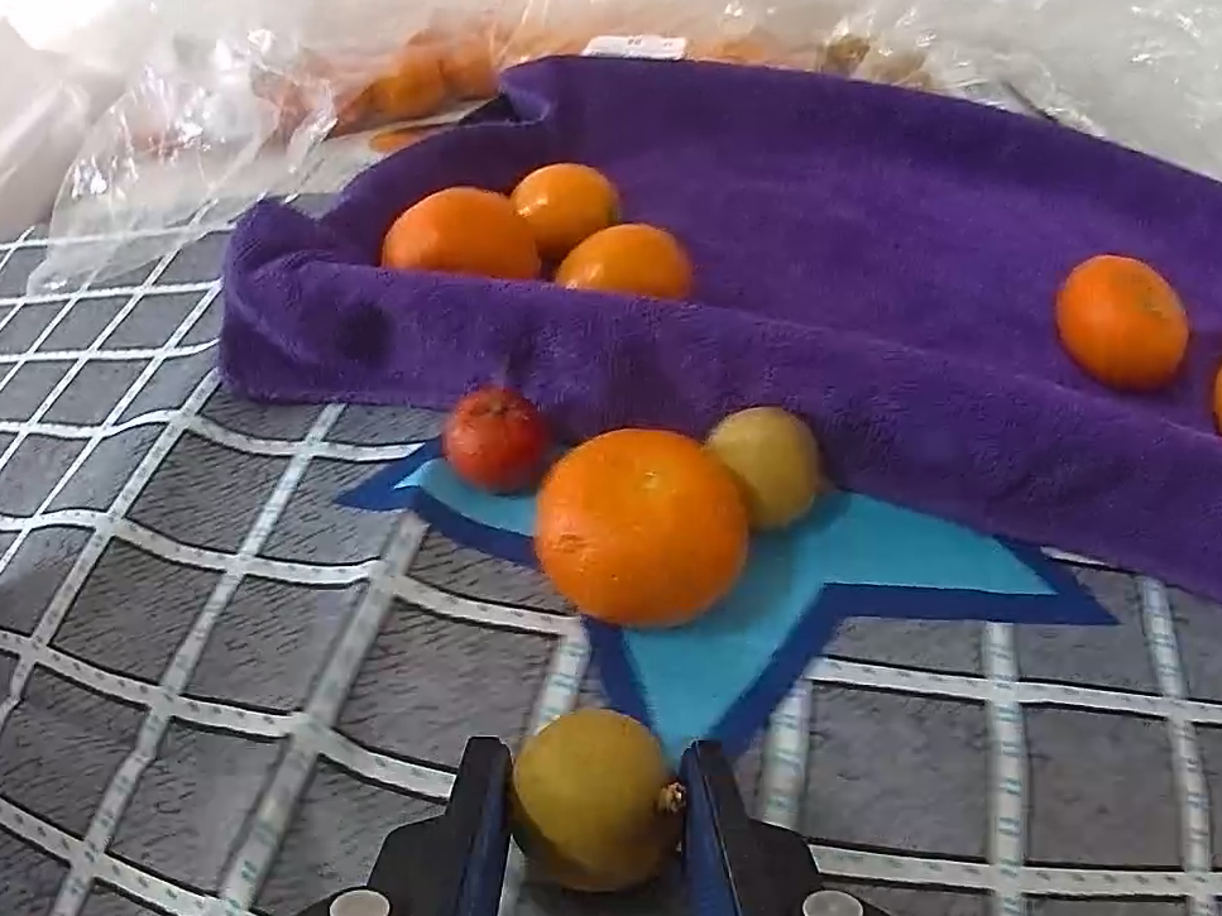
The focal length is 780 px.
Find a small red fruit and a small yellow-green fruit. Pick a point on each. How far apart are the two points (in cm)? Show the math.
Small red fruit: pixel (497, 436), depth ≈ 16.7 cm
Small yellow-green fruit: pixel (589, 797), depth ≈ 10.4 cm
Difference across the image ≈ 6.3 cm
Depth difference = 16.7 - 10.4 = 6.3 cm
Straight-line distance = √(difference across the image² + depth difference²) = √(6.3² + 6.3²) = 8.9 cm
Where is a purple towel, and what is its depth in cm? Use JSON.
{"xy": [895, 234], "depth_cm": 23.8}
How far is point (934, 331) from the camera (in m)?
0.200
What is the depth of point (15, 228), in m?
0.415
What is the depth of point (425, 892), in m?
0.082
